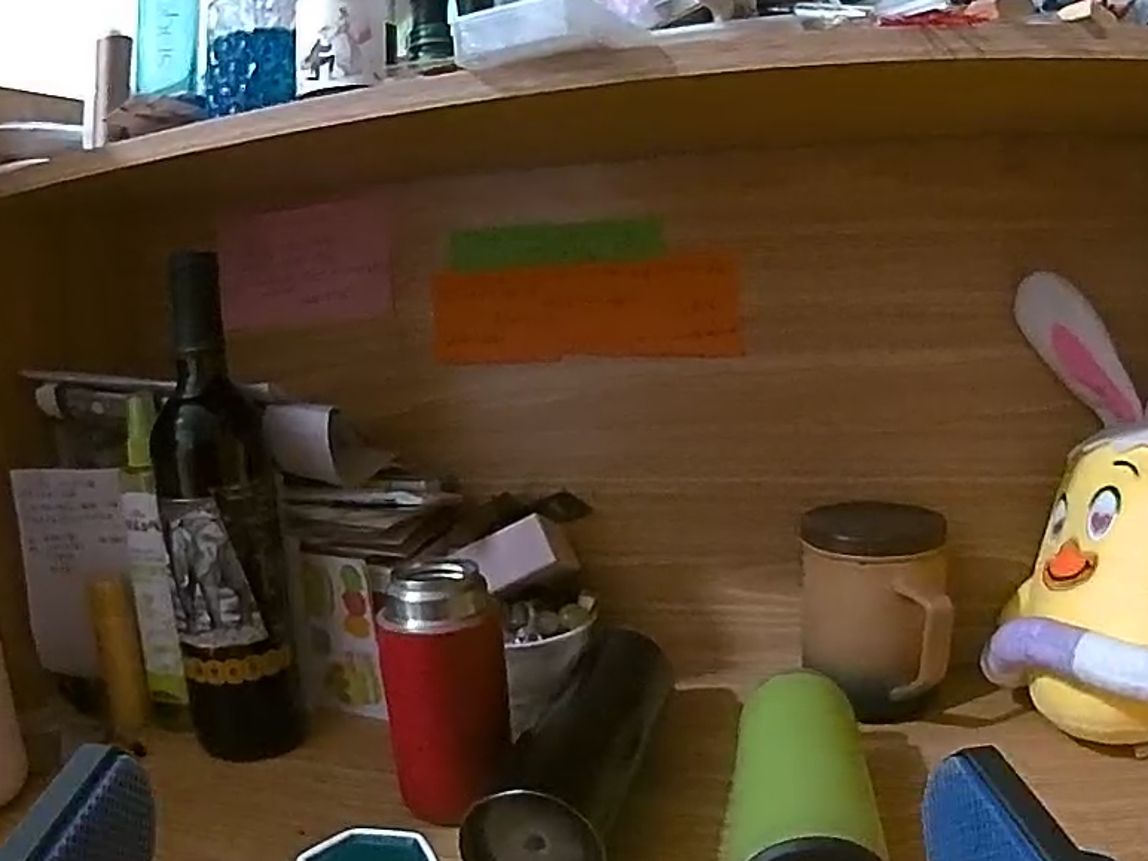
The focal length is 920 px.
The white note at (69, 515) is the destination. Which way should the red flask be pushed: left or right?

Left.

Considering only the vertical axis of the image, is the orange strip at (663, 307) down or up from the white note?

Up.

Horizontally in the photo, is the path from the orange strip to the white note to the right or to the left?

Left.

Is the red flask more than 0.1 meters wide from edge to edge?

No.

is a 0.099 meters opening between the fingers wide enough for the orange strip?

Yes.

